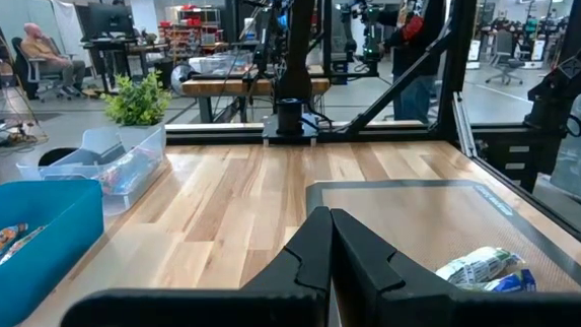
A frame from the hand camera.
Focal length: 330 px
Input: Find the depth of the spot at (348, 131).
Output: 755 mm
Input: How far from the camera would you say the spot at (573, 69) is?
Output: 682 mm
Input: How far is it from the spot at (573, 69) over to the spot at (513, 4)?
Output: 4032 mm
Input: Quick one: the spot at (87, 288) nearer the lens than the spot at (513, 233)?
Output: yes
Input: Compared with the spot at (513, 4), is the spot at (382, 131) farther from the camera?
Output: no
Input: Please report the distance between the lens and the spot at (444, 240).
Output: 409 mm
